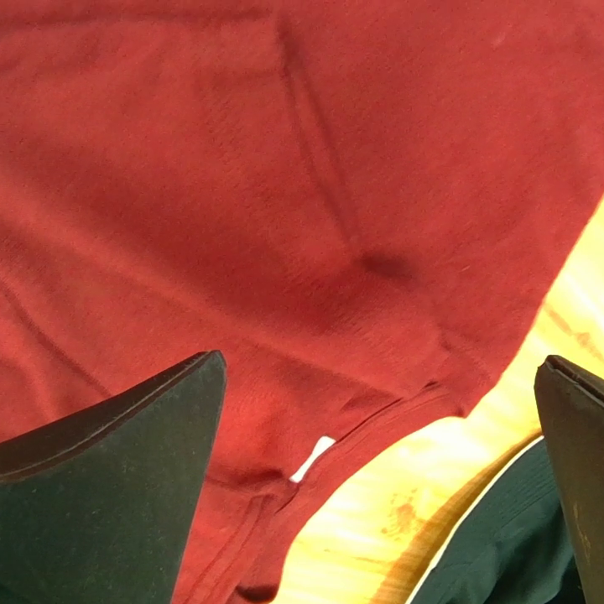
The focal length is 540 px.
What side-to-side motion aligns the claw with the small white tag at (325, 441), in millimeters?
left: 26mm
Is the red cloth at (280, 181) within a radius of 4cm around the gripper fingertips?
no
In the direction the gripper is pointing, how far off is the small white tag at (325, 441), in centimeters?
3cm
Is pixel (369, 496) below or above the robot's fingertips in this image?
below
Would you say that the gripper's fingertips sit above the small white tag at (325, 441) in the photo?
yes
